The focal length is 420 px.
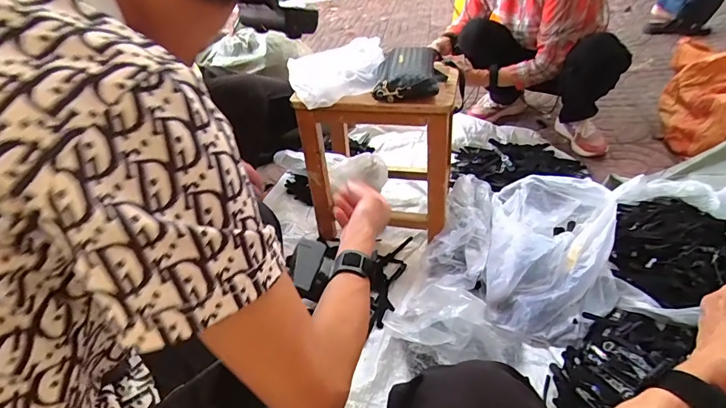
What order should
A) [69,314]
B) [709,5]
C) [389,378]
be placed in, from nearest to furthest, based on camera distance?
[69,314] < [389,378] < [709,5]

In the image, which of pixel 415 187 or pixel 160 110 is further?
pixel 415 187

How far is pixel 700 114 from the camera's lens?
43.85 inches

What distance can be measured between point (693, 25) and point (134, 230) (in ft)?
6.438

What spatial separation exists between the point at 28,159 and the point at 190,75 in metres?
0.095

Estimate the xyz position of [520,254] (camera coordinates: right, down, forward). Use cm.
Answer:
(30.7, 9.8, 82.8)

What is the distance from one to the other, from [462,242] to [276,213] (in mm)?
512

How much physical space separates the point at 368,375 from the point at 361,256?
15.75 inches

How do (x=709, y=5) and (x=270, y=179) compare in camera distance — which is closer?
(x=270, y=179)

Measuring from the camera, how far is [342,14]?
2.645m

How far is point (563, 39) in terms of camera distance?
3.392 ft

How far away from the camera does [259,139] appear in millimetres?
1256

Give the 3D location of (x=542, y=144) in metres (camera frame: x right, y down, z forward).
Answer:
(0.506, -0.169, 1.198)

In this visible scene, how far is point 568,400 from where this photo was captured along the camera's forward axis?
0.679m

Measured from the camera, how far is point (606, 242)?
0.815 metres

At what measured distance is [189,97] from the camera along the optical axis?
0.809 ft

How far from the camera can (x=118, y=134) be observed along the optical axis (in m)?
0.222

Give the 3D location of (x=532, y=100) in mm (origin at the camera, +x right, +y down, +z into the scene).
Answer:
(569, -346, 1422)

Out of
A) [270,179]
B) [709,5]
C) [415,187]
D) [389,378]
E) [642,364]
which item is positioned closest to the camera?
[642,364]

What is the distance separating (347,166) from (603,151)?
2.448 feet

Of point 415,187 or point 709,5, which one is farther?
point 709,5

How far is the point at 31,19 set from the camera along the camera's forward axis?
0.216m

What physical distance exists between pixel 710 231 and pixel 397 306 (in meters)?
0.621
